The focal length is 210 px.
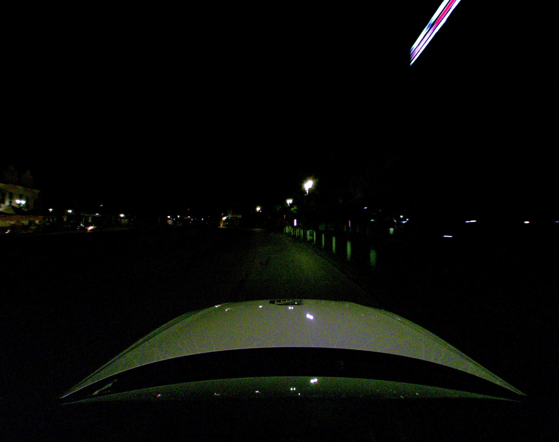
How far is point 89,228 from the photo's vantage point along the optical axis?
1965 inches

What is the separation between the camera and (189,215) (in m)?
66.2

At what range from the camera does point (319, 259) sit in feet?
28.1

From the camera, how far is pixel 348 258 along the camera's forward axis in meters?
7.59

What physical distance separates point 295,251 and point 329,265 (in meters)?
3.68

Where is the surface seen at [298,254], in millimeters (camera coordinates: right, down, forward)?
(738, 1630, 9991)

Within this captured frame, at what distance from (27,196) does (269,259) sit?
172 feet

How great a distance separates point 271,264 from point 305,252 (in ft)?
10.4

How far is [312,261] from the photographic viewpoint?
26.4ft

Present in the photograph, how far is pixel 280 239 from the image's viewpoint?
18.7m

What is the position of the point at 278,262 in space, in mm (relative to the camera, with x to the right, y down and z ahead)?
(-197, 1629, 8169)

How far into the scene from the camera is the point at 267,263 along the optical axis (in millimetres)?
7831

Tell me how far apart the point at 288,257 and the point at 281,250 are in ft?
7.50

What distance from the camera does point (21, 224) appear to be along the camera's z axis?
25418 mm

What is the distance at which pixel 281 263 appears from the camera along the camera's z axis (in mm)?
7843

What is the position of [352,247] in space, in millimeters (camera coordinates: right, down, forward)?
(3736, 1489, 11363)

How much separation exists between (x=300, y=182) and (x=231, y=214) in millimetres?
43057
